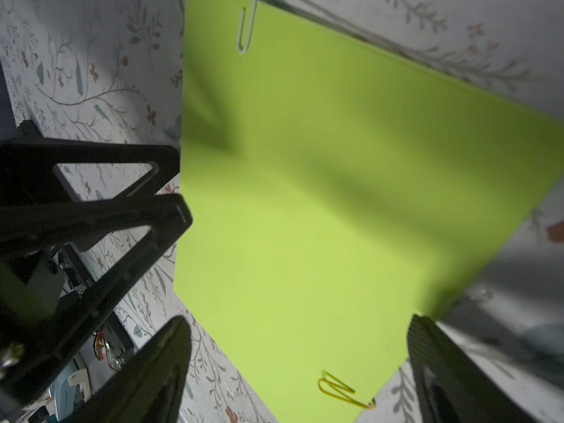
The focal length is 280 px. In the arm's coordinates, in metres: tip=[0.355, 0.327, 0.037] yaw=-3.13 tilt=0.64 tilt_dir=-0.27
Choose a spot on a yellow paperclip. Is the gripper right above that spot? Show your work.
Yellow paperclip: at (343, 392)
Going straight down, the gripper lands at: (346, 283)
Gap right in the picture: about 0.000 m
Gap up in the picture: about -0.059 m
Picture right, in the arm's axes = (cos(yaw), sin(yaw)) = (cos(-3.13), sin(-3.13)) = (-1.000, -0.012)
Picture up, in the arm's axes = (-sin(yaw), cos(yaw)) = (0.012, -1.000)
Move = gap right * picture right + gap up * picture up = 0.000 * (-1.000, -0.012) + (-0.059) * (0.012, -1.000) = (-0.001, 0.059) m
Target = tip + move = (0.355, 0.327) + (-0.001, 0.059) = (0.354, 0.386) m
Length of the move = sqrt((-0.001)^2 + 0.059^2) = 0.059 m
Lined up (within 0.02 m)? 0.059 >= 0.02, so no
